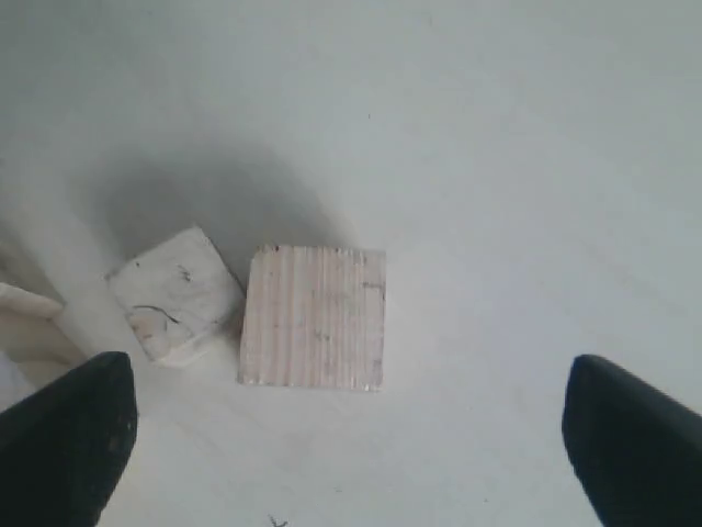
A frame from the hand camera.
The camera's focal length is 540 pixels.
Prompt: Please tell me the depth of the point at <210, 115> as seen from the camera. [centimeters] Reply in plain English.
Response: That's 26.7 centimeters.

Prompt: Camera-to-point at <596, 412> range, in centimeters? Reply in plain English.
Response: It's about 10.7 centimeters away.

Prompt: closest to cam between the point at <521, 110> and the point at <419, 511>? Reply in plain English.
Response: The point at <419, 511>, by the look of it.

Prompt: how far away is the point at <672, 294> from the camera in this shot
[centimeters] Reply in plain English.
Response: The camera is 24.5 centimeters from the point at <672, 294>.

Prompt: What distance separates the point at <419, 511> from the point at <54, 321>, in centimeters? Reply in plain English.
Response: It's about 17.5 centimeters.

